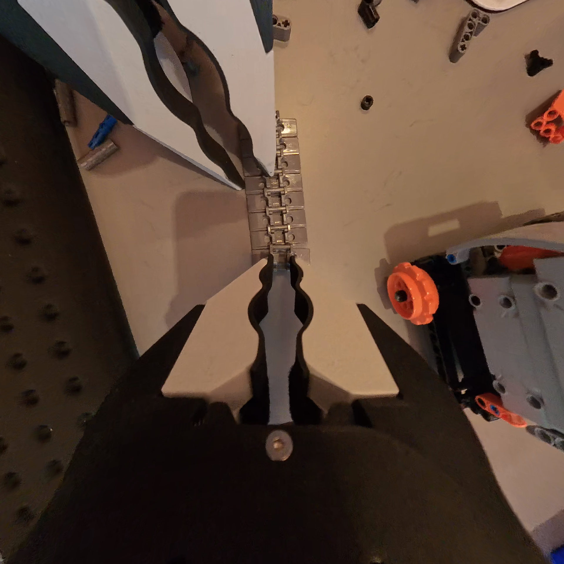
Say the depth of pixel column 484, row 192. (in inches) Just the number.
6.9
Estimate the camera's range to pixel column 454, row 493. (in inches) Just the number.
1.7
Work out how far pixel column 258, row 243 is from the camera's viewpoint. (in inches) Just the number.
6.3
